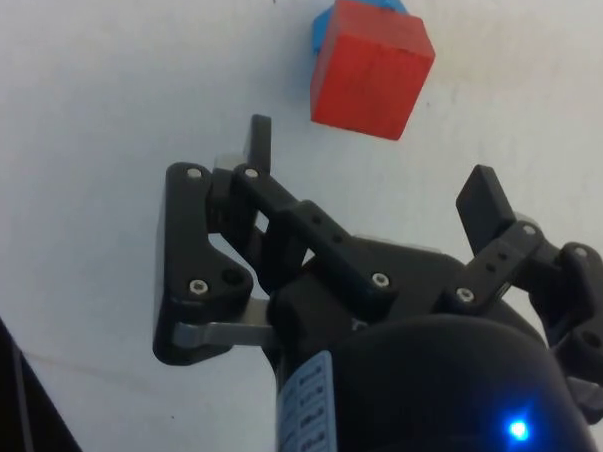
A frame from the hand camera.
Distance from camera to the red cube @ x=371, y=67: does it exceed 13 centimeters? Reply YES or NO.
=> YES
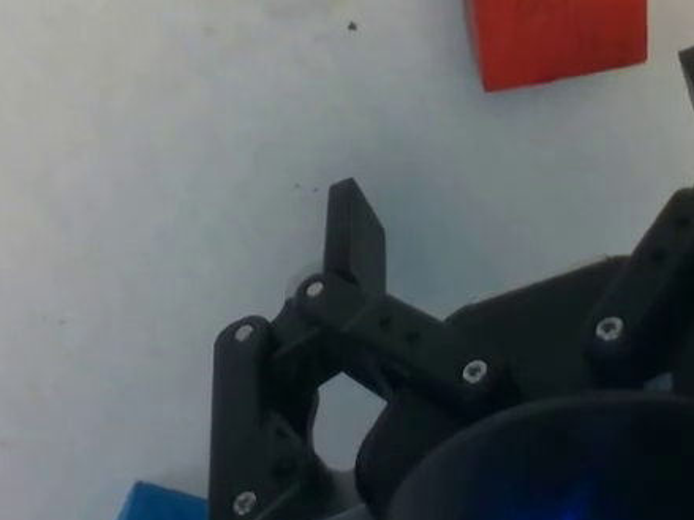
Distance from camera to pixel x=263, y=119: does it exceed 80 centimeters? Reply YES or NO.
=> NO
